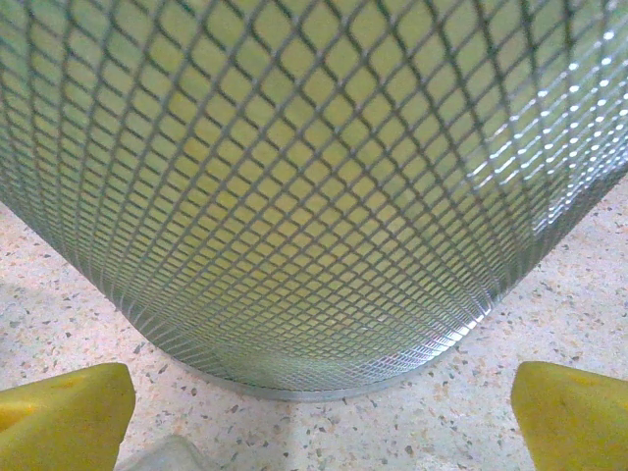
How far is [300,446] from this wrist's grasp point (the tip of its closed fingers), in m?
0.071

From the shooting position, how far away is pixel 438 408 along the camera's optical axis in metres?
0.156

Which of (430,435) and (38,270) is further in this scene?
(38,270)

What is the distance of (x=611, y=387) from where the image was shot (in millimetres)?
74

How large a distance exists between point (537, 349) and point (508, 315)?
0.019 meters

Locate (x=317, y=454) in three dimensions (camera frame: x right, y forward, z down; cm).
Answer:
(0.1, 14.6, 8.2)

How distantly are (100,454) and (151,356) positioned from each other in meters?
0.092

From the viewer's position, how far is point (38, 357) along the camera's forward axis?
0.168m

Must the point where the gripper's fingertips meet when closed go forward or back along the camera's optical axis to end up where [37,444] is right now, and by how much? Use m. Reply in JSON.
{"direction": "back", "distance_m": 0.029}

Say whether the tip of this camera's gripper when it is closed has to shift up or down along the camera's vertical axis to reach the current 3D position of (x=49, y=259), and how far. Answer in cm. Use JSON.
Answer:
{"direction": "up", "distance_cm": 2.4}

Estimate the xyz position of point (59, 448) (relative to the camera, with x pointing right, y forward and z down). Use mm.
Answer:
(-46, 69, 38)

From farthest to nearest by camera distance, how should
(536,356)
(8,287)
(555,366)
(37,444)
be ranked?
(8,287) > (536,356) > (555,366) > (37,444)

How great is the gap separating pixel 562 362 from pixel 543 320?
0.81 inches

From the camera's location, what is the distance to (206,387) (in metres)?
0.161

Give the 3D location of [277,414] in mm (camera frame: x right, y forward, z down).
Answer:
(-15, 155, 71)

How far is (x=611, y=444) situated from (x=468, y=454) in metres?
0.095

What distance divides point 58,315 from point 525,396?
19.5 cm

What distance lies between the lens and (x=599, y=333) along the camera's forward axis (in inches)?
6.98

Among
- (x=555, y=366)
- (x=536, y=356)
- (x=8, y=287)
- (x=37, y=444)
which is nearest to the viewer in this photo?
(x=37, y=444)

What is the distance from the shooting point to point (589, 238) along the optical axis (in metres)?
0.212

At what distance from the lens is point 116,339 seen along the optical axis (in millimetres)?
174

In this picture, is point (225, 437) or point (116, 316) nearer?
point (225, 437)

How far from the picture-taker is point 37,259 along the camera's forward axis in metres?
0.201

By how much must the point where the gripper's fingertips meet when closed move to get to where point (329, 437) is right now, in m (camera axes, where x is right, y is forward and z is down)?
(0.004, 0.057, 0.043)

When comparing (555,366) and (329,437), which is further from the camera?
(329,437)

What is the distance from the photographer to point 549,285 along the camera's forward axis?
0.634 feet
